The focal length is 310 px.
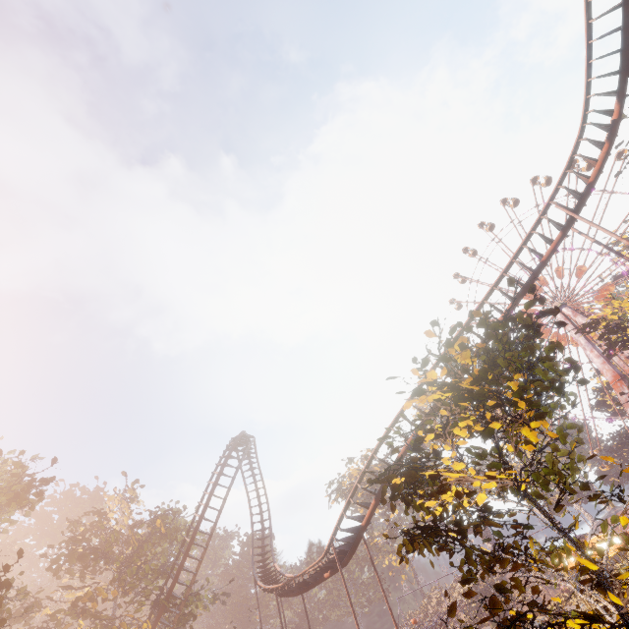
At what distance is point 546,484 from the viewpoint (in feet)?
13.6

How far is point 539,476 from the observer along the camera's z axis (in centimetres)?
421

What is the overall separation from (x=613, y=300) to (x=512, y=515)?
111ft

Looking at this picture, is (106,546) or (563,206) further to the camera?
(106,546)

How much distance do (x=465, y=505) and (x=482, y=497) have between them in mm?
288

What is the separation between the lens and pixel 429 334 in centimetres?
543

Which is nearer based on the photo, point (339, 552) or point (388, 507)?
point (339, 552)

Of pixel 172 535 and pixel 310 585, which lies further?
pixel 172 535

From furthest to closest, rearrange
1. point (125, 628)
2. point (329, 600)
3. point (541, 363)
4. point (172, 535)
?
point (329, 600)
point (172, 535)
point (125, 628)
point (541, 363)

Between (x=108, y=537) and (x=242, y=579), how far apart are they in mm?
59411

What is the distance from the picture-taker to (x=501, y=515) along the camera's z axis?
19.0 feet

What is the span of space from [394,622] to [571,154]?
87.8 ft

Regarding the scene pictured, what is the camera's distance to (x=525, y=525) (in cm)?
468

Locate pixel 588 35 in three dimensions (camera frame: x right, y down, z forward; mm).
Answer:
(13333, -13573, 15320)

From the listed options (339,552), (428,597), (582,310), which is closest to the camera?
(339,552)

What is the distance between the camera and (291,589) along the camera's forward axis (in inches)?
926

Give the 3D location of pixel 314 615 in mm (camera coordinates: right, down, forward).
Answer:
(-92, 56361, 58844)

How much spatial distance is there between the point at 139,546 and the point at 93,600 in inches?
170

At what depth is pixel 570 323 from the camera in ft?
149

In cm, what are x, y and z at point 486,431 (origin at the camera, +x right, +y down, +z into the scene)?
(250, 170, 455)

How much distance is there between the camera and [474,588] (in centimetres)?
4544

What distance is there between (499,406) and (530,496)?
5.49 feet

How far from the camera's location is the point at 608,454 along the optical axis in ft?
208
